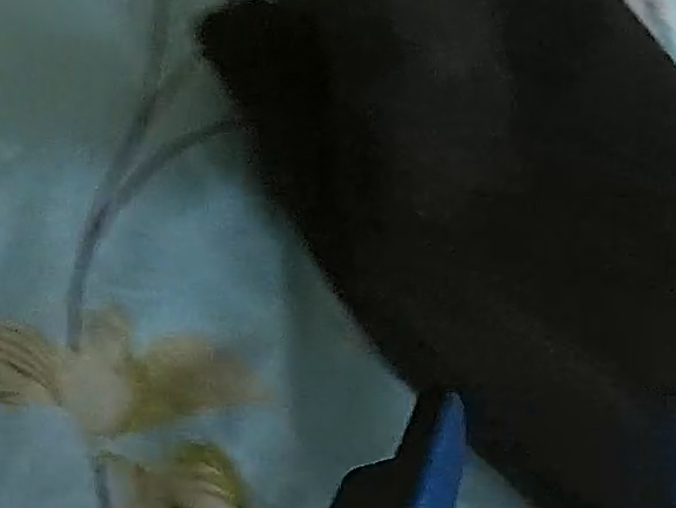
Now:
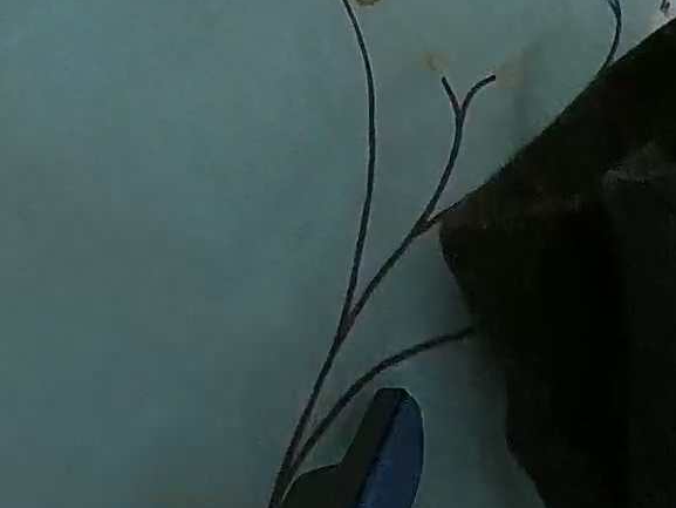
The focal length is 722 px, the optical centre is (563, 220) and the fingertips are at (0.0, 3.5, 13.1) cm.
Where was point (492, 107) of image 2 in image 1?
out of view
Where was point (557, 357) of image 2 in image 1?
[294, 116]
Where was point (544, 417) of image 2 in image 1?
[298, 172]
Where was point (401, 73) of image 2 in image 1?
out of view
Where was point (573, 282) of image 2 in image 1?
[292, 50]
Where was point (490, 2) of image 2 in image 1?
out of view
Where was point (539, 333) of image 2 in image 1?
[279, 100]
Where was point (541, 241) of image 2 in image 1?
[264, 23]
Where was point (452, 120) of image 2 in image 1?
out of view
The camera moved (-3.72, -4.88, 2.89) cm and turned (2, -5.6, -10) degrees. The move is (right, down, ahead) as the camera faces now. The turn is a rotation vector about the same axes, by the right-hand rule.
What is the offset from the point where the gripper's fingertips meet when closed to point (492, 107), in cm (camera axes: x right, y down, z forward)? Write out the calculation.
Same point in image 1: out of view, so can't triangulate
Depth ≈ 15.6 cm
Right of the camera = (x − centre x) × depth / focal length = (492 − 563) × 15.6 / 722 = -1.5 cm
Down from the camera = (y − centre y) × depth / focal length = (107 − 220) × 15.6 / 722 = -2.4 cm
Offset = (right, down, depth) − fingertips = (-1.5, -2.4, 15.6) − (0.0, 3.5, 13.1) = (-1.5, -5.9, 2.5) cm
Between the fingers? no
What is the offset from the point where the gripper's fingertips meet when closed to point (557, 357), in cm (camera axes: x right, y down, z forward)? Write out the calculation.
Same point in image 1: (294, 116)
Lens distortion: large, but it has little effect on this depth
Corrected for the turn = (294, 116) rotated by (-2, 5.6, 10) degrees = (392, 107)
Shift in y = 107 − 357 = -250 px
Pixels from centre = 107 − 220 = -113 px
Depth = (focal length × move down − pixels from centre × move ahead) / shift = (722 × (-4.88) − (-113) × 2.89) / (-250) = (-3523.36 − (-326.57)) / (-250) = -3196.79 / (-250) = 12.8 cm
Right of the camera = (x − centre x) × depth / focal length = (557 − 563) × 12.8 / 722 = -0.1 cm
Down from the camera = (y − centre y) × depth / focal length = (357 − 220) × 12.8 / 722 = 2.4 cm
Offset = (right, down, depth) − fingertips = (-0.1, 2.4, 12.8) − (0.0, 3.5, 13.1) = (-0.1, -1.1, -0.3) cm
Between the fingers? maybe
